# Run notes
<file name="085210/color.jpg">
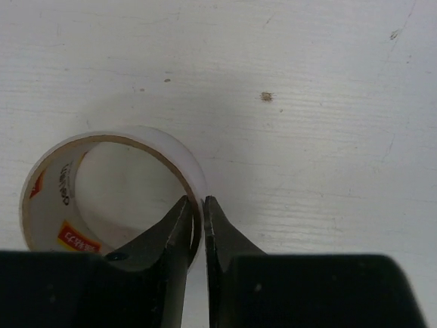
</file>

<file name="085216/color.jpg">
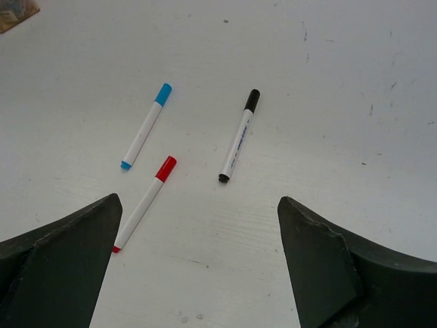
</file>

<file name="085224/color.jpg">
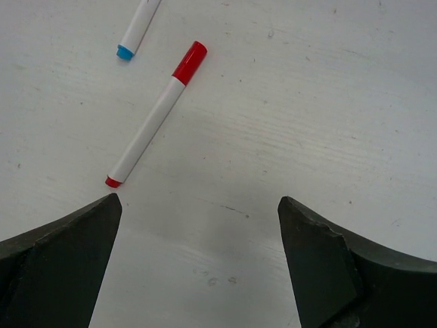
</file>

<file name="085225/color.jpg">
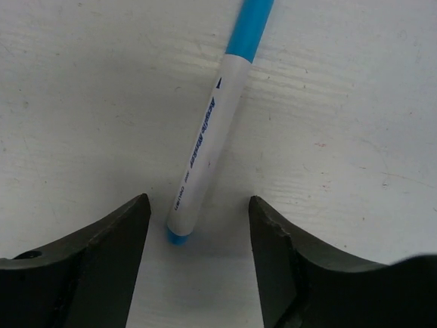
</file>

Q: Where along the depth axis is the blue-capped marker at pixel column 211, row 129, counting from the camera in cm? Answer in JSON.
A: {"answer_cm": 13.4}
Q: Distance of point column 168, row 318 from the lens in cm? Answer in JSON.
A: {"answer_cm": 16.3}
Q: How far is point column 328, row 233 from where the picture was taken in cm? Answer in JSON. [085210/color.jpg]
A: {"answer_cm": 17.7}
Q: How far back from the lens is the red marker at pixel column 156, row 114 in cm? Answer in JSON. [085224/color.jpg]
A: {"answer_cm": 21.8}
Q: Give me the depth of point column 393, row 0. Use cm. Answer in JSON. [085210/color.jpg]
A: {"answer_cm": 15.6}
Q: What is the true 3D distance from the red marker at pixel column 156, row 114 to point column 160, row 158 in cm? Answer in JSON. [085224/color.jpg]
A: {"answer_cm": 3.2}
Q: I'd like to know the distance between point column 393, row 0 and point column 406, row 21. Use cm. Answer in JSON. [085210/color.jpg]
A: {"answer_cm": 1.3}
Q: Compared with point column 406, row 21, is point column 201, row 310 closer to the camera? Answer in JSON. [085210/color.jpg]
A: {"answer": false}
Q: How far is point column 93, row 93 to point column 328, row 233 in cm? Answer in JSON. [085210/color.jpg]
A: {"answer_cm": 15.8}
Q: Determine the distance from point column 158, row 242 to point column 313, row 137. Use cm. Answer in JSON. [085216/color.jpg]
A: {"answer_cm": 20.9}
